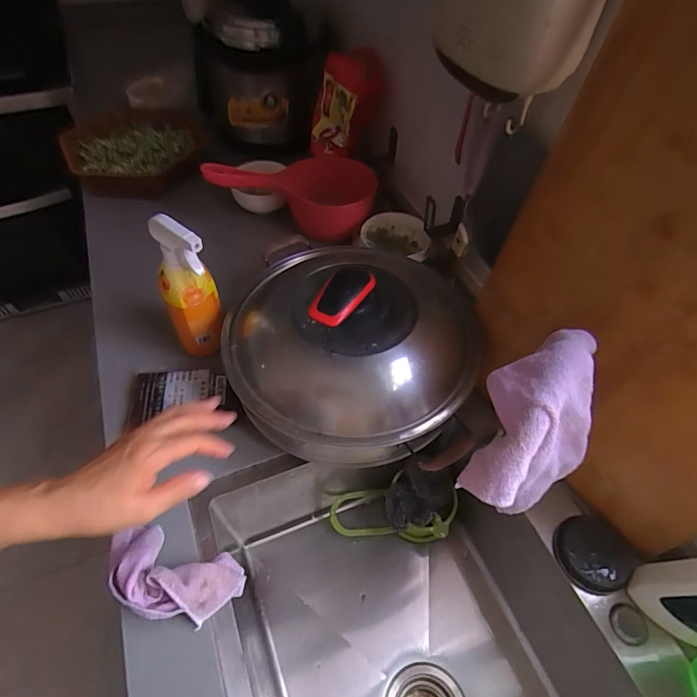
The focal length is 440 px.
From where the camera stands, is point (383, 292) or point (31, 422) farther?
point (31, 422)

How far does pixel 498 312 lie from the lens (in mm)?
578

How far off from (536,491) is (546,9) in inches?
16.58

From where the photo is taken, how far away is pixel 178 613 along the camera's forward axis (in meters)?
0.440

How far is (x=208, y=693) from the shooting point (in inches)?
17.01

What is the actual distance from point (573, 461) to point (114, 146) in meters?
0.969

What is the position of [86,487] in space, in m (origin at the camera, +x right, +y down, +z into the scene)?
(-0.208, 0.110, 0.349)

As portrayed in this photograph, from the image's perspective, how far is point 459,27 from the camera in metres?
0.647

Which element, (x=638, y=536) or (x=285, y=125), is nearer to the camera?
(x=638, y=536)

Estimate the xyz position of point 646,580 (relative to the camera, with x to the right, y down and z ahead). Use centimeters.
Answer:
(31.5, 24.6, 46.5)

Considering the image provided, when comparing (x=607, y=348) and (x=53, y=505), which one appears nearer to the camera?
(x=53, y=505)

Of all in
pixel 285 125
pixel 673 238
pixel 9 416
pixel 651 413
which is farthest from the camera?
pixel 9 416

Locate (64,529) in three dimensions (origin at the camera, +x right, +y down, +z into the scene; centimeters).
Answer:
(-22.1, 14.1, 34.3)

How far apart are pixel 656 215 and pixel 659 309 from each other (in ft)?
0.284

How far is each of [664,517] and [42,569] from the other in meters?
1.237

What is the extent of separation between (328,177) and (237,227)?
8.09 inches

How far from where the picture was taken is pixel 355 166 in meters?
0.789

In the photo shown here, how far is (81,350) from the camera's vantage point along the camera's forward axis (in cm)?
181.7

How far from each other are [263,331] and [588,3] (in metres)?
0.467

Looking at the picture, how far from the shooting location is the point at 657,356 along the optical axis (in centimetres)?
43.1

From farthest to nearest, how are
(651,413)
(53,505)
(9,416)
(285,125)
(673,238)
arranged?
(9,416) → (285,125) → (651,413) → (673,238) → (53,505)

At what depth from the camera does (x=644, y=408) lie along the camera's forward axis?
458 mm

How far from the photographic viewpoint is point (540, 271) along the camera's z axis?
1.710 ft
